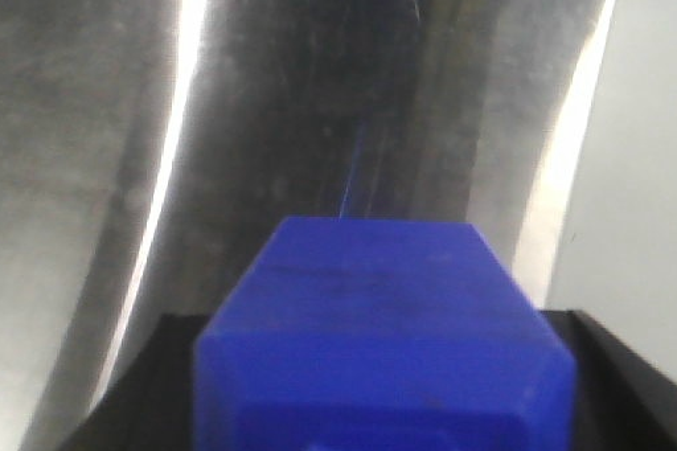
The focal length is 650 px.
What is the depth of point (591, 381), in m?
0.092
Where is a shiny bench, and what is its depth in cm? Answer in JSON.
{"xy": [321, 42], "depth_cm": 21.7}
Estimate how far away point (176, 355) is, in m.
0.094
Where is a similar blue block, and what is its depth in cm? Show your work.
Position in the image: (380, 322)
Opposite edges: (195, 367), (574, 367)
Span in the image = 574 − 195 = 379 px
True span ≈ 4.1 cm
Distance = focal length × true span / span in the image = 650 × 4.1 / 379 = 7.0 cm
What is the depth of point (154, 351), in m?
0.095
